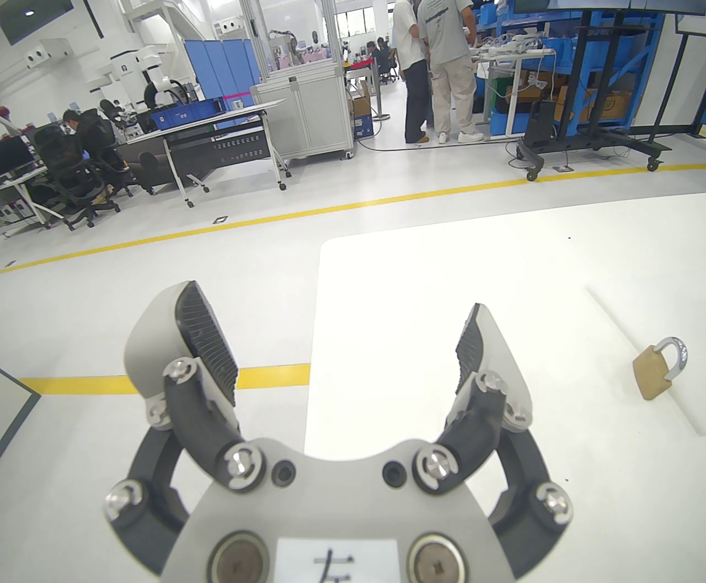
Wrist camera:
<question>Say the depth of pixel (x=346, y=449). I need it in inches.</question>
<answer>10.2 in</answer>
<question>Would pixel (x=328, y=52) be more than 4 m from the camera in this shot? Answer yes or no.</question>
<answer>No</answer>
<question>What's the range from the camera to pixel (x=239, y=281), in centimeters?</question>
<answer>175.2 cm</answer>
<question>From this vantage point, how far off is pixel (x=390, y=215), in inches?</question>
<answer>79.6 in</answer>
